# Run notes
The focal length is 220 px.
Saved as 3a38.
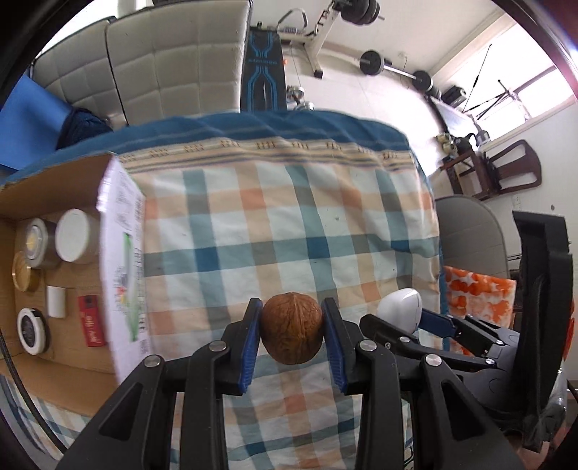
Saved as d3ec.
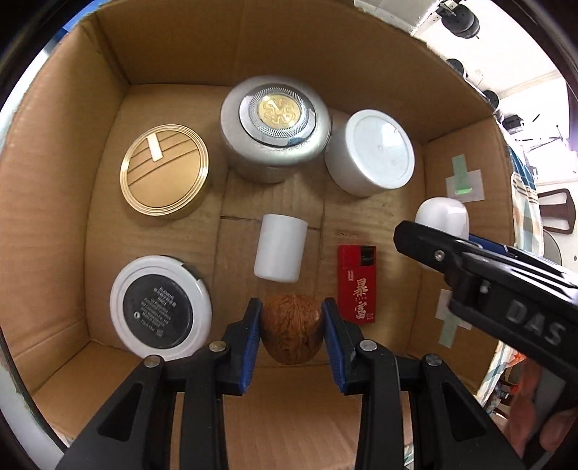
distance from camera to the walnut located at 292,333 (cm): 9.8
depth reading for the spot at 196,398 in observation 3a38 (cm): 5.1
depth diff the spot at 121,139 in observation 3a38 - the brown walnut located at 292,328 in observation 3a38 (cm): 15.7
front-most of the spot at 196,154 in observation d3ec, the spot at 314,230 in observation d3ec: spot at 196,154 in observation d3ec
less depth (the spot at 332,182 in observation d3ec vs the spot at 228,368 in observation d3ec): spot at 228,368 in observation d3ec
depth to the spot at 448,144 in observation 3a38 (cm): 162.2
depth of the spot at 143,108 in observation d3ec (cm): 13.7
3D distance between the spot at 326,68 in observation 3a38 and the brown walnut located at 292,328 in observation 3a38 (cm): 217.0
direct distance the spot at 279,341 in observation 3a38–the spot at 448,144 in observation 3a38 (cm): 245.8
